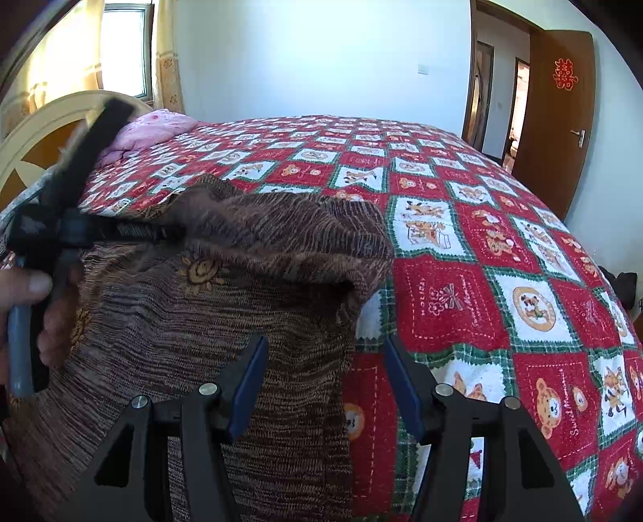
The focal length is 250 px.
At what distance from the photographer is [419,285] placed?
18.3cm

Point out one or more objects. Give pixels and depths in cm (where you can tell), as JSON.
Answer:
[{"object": "wooden door", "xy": [559, 121]}, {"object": "cream headboard", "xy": [44, 129]}, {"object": "pink quilt", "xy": [149, 129], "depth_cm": 87.3}]

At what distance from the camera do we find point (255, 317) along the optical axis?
6.09 inches

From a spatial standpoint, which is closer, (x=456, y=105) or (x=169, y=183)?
(x=169, y=183)

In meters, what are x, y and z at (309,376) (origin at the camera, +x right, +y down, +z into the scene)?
(-0.008, 0.055, 0.126)

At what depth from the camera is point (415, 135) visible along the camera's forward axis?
0.666m

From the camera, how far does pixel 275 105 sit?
1.738 metres

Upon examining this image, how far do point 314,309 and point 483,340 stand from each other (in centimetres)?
12.0

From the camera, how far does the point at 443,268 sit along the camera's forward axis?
0.198 m

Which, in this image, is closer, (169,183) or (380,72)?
(169,183)

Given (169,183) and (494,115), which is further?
(494,115)

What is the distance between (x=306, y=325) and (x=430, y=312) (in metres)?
0.088

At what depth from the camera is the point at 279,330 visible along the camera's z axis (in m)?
0.146

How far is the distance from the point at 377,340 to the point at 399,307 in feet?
0.111

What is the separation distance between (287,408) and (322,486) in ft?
0.151

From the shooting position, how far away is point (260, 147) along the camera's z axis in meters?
0.523

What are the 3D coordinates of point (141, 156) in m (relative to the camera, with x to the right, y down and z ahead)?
(-0.763, -0.496, 0.725)

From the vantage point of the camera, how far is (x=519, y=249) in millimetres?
220
